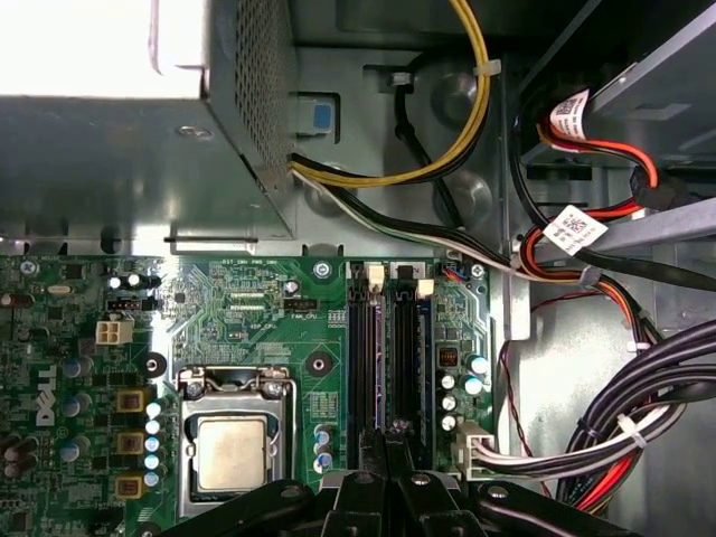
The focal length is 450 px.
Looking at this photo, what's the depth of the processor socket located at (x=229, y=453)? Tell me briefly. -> The z-distance from the camera to the processor socket located at (x=229, y=453) is 0.193 metres.
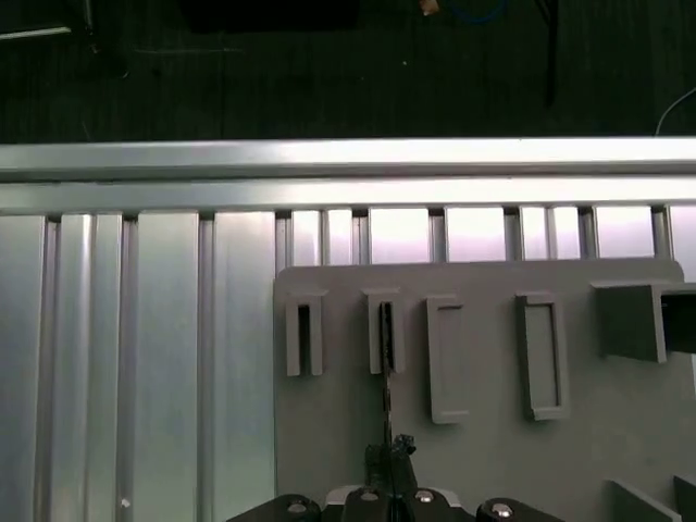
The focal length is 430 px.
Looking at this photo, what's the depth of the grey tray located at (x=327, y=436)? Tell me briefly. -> The z-distance from the camera to the grey tray located at (x=327, y=436) is 0.207 metres.
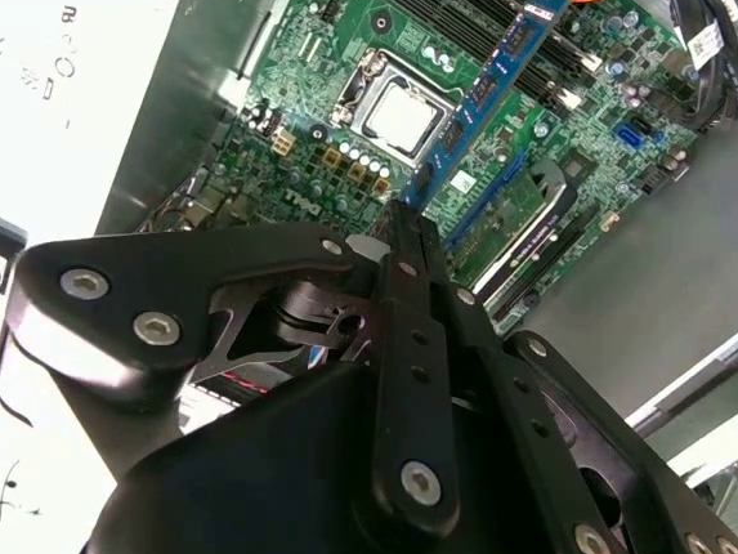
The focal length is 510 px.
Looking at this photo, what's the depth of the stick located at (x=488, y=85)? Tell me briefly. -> The z-distance from the camera to the stick located at (x=488, y=85) is 0.175 metres.
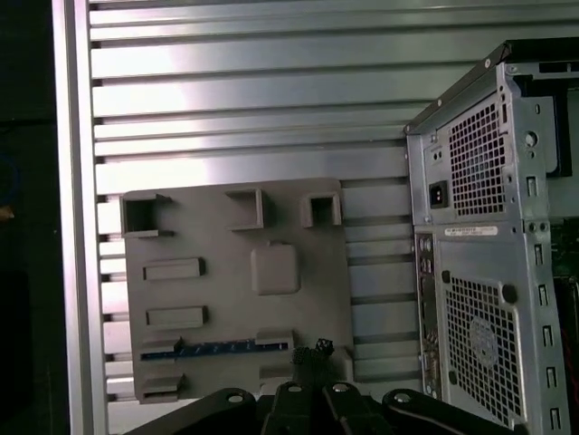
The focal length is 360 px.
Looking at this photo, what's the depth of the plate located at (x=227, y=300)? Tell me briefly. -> The z-distance from the camera to the plate located at (x=227, y=300) is 0.350 metres.
